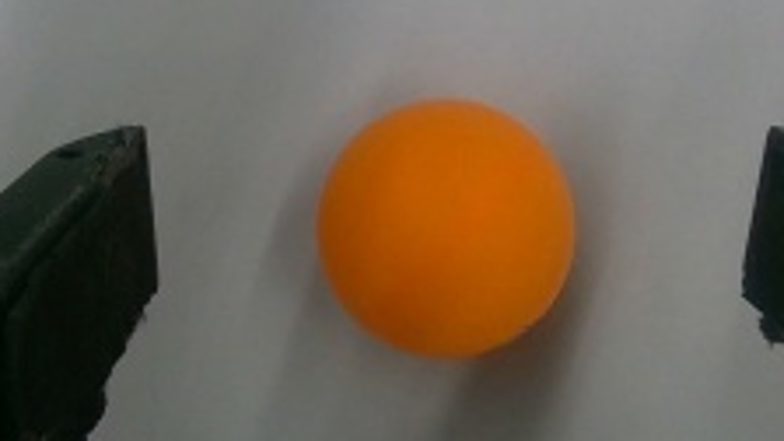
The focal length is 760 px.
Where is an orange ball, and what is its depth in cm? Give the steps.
Position in the image: (446, 229)
Opposite edges: (355, 138), (538, 321)
Size in pixels = √((538 − 355)² + (321 − 138)²) = 259 px
True size ≈ 4.2 cm
Distance from the camera = focal length × true size / size in pixels = 760 × 4.2 / 259 = 12.3 cm
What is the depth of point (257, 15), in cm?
16.2
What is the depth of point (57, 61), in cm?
16.8
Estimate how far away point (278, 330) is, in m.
0.153
